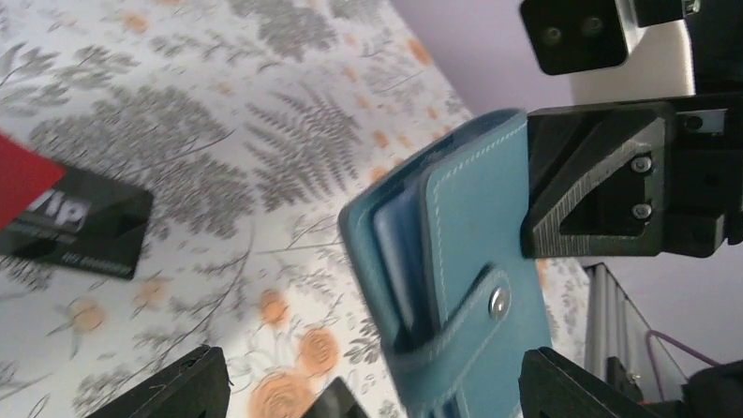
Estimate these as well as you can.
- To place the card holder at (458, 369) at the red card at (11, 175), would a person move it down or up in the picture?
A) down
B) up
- B
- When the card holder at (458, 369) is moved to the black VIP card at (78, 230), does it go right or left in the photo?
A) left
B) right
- A
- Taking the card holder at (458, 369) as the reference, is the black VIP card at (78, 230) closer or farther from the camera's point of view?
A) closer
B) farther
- B
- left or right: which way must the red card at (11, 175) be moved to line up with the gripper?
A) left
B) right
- B
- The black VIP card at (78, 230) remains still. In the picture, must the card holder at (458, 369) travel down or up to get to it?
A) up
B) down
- A
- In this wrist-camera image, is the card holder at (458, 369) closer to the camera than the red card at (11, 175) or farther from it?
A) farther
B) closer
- B
